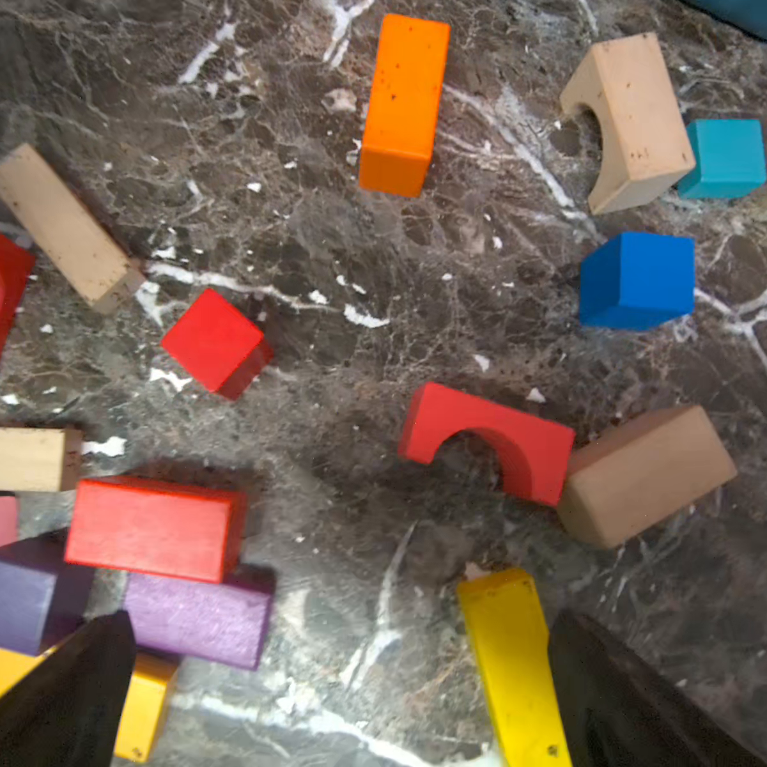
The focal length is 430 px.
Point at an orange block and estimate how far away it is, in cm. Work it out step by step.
Pixel: (408, 81)
Opposite edges: (369, 100), (438, 111)
Span in the image = sqrt((438 - 369)^2 + (111 - 100)^2) = 70 px
True span: about 2.9 cm
Depth = focal length * true span / span in the image = 430 * 2.9 / 70 = 17.8 cm
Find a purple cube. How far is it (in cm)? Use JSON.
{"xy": [29, 595], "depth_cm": 15.8}
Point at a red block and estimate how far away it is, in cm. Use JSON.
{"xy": [147, 525], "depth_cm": 16.2}
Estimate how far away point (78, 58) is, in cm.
21.3
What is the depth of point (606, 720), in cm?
7.6
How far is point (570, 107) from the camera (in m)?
0.206
